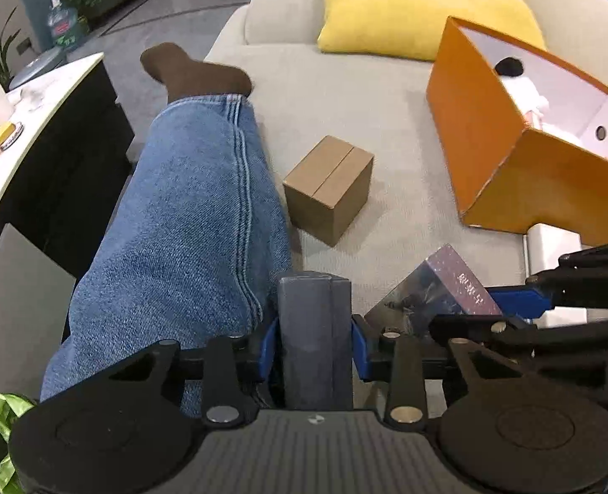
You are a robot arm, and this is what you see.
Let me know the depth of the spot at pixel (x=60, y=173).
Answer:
approximately 0.486m
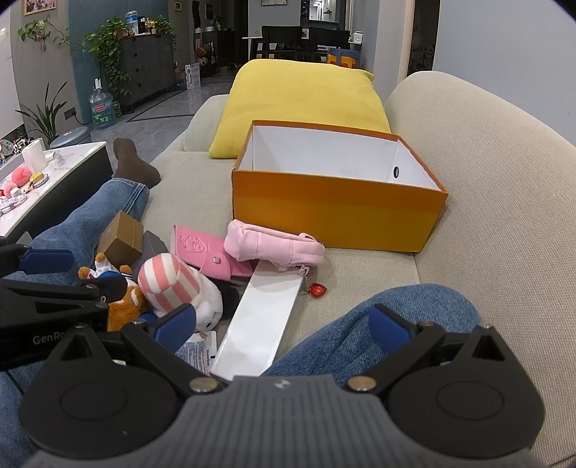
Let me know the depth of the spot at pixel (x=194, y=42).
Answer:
approximately 3.317m
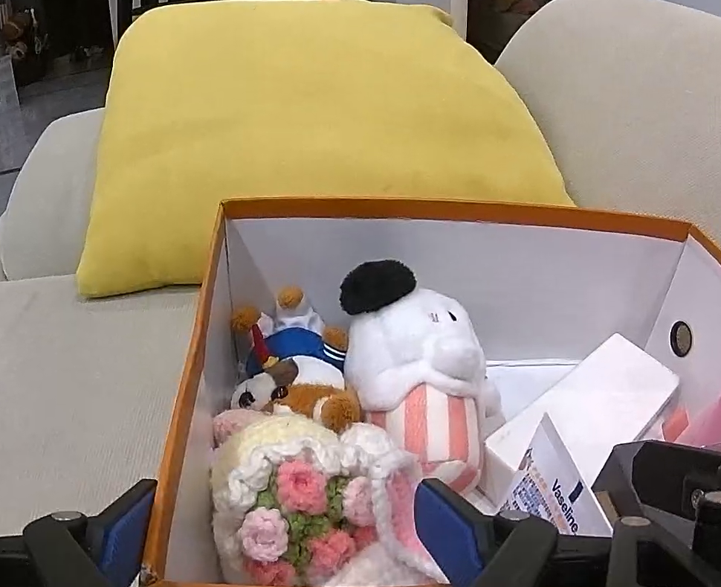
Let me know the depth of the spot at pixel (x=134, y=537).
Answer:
approximately 0.105m
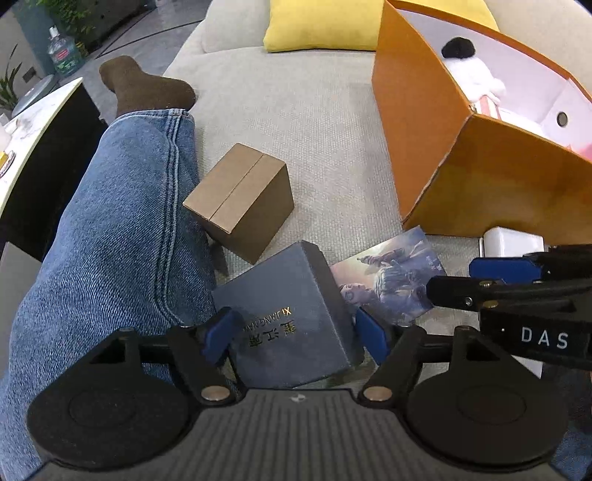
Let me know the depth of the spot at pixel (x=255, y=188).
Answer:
approximately 0.165m
